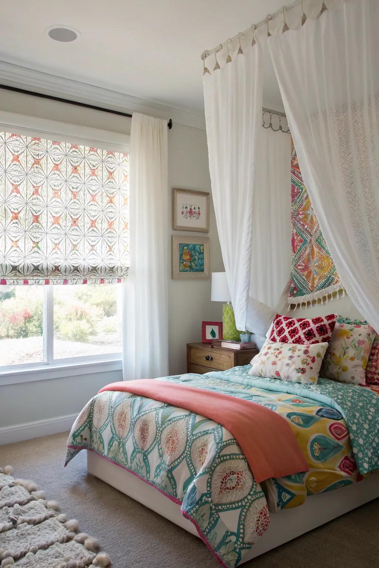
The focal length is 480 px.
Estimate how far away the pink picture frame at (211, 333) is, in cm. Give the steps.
Opposite edges: (209, 321), (209, 343)
True size ≈ 20.3 cm
Apparent size = 343 - 321 = 22 px
Depth = focal length · true size / apparent size = 480 · 20.3 / 22 = 442.9 cm
